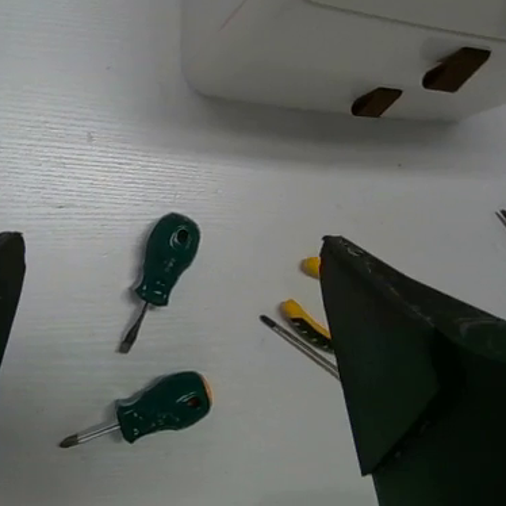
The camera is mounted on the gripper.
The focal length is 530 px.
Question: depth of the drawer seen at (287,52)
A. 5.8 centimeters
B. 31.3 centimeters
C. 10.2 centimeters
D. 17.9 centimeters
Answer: B

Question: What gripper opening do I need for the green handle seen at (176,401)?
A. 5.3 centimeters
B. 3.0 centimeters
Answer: B

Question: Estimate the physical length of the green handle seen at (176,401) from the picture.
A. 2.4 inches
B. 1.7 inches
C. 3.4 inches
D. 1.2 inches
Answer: A

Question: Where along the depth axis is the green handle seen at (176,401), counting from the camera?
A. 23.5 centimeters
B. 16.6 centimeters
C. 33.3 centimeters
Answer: C

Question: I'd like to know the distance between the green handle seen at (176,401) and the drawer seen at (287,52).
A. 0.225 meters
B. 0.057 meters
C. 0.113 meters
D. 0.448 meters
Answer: A

